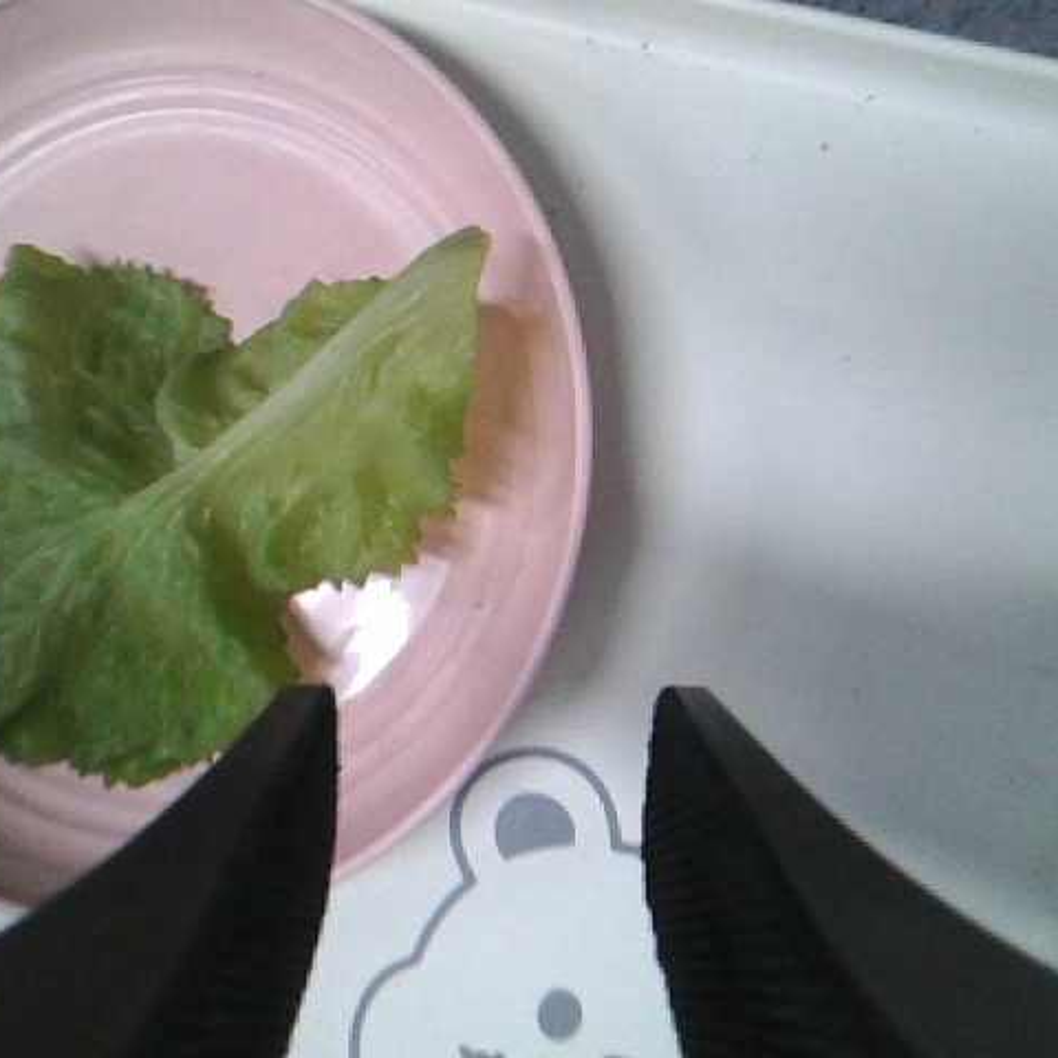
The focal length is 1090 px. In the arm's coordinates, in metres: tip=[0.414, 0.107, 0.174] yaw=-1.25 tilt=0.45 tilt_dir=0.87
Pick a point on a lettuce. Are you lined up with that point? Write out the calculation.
Lettuce: pixel (84, 494)
Where the gripper would land: (613, 650)
Error right in the image ≈ -0.106 m
Error up in the image ≈ 0.030 m
Image right, in the arm's axes = (cos(yaw), sin(yaw)) = (cos(-1.25), sin(-1.25)) = (0.315, -0.949)
Image up, in the arm's axes = (-sin(yaw), cos(yaw)) = (0.949, 0.315)
Move = error right * image right + error up * image up = -0.106 * (0.315, -0.949) + 0.030 * (0.949, 0.315) = (-0.005, 0.110) m
Goal = tip + move = (0.414, 0.107) + (-0.005, 0.110) = (0.409, 0.217) m
Length of the move = sqrt((-0.005)^2 + 0.110^2) = 0.110 m
Lined up (within 0.02 m)? 0.110 >= 0.02, so no
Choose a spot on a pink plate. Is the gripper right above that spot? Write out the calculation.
Pink plate: pixel (250, 148)
Where the gripper would land: (613, 650)
Error right in the image ≈ -0.085 m
Error up in the image ≈ 0.109 m
Image right, in the arm's axes = (cos(yaw), sin(yaw)) = (cos(-1.25), sin(-1.25)) = (0.315, -0.949)
Image up, in the arm's axes = (-sin(yaw), cos(yaw)) = (0.949, 0.315)
Move = error right * image right + error up * image up = -0.085 * (0.315, -0.949) + 0.109 * (0.949, 0.315) = (0.077, 0.115) m
Goal = tip + move = (0.414, 0.107) + (0.077, 0.115) = (0.491, 0.222) m
Length of the move = sqrt(0.077^2 + 0.115^2) = 0.138 m
Lined up (within 0.02 m)? 0.138 >= 0.02, so no
